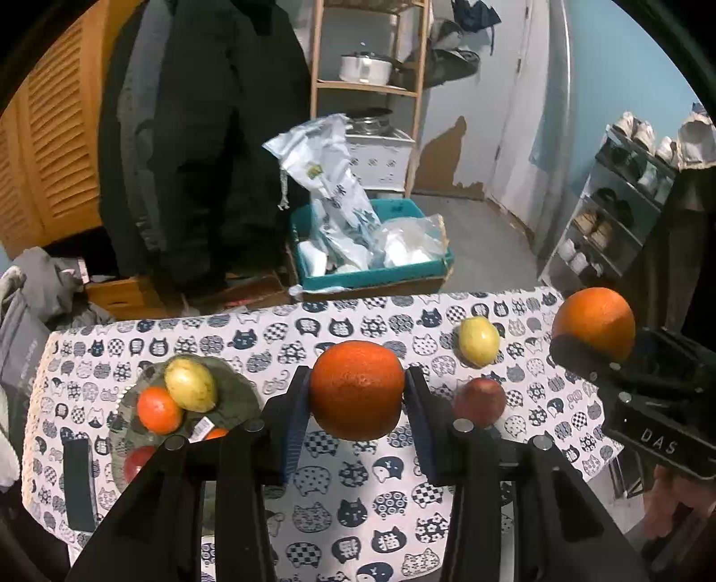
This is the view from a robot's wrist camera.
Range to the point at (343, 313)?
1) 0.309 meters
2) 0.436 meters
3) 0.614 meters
2
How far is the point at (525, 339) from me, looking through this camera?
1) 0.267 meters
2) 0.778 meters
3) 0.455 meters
3
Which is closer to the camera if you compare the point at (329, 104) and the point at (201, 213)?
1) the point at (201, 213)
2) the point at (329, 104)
1
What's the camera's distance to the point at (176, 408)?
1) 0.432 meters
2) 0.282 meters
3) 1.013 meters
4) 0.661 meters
2
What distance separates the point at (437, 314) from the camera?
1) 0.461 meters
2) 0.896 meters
1
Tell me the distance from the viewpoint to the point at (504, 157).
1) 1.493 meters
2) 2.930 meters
1
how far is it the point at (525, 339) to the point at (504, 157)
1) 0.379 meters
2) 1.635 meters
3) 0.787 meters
2
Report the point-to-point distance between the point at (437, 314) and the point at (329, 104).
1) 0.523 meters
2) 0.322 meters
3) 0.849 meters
3
